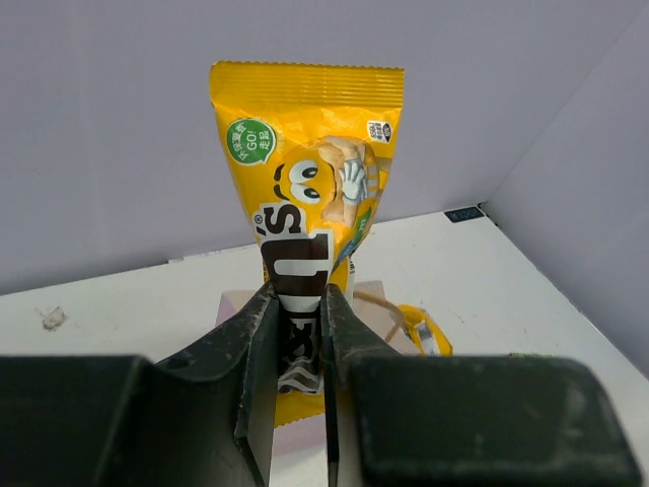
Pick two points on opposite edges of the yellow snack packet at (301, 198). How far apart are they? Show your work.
True span ~ 12.2 cm
Edges: (294, 420), (306, 65)
Span in pixels = sqrt((306 - 294)**2 + (420 - 65)**2) = 355 px
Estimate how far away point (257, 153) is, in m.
0.121
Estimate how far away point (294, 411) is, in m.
0.143
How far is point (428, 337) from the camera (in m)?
0.572
